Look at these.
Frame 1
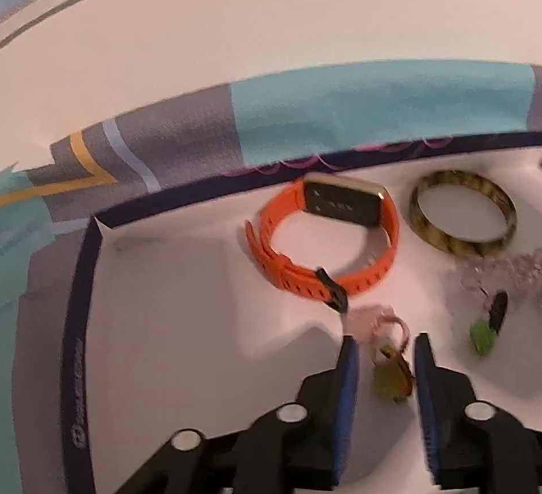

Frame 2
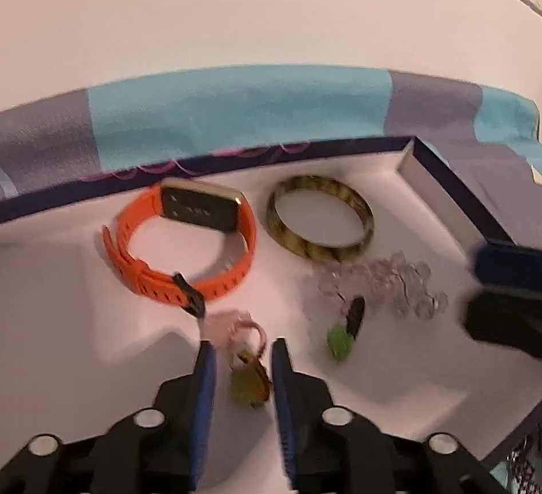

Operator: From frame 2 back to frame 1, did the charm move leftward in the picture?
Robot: no
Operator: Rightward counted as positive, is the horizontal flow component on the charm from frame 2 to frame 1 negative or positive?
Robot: positive
